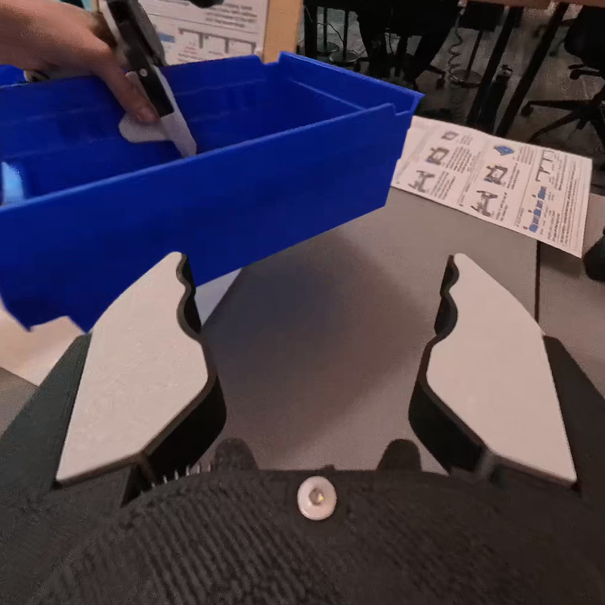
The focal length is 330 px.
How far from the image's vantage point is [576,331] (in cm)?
42.4

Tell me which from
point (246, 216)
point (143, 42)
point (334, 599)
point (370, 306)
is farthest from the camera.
point (370, 306)

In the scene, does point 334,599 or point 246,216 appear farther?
point 246,216

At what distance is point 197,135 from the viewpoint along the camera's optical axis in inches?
13.84

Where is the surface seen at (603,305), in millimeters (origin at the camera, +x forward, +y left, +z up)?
(443, -419, 1)

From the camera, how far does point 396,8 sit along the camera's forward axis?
1.320 m

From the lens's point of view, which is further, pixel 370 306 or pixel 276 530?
pixel 370 306

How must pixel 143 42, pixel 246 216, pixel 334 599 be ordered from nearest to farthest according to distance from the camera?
pixel 334 599 < pixel 246 216 < pixel 143 42

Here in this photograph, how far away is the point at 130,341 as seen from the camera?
3.38 inches

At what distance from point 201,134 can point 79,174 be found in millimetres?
127

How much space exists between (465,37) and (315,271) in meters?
3.438

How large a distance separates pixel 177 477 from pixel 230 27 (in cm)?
54.7

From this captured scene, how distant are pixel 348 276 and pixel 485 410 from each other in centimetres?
36.9

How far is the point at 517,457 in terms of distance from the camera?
6.1cm

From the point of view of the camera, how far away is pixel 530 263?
17.18 inches

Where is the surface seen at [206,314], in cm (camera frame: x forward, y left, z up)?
(40.3, 11.3, -0.9)

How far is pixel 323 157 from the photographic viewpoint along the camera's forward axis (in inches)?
8.75

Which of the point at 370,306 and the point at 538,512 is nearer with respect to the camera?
the point at 538,512

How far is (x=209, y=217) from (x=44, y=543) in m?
0.178

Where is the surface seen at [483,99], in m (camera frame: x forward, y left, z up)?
(1.664, -0.999, 1.135)

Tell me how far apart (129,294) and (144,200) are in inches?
3.79

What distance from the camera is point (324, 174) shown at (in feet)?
0.771

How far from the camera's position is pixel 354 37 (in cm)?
265.9
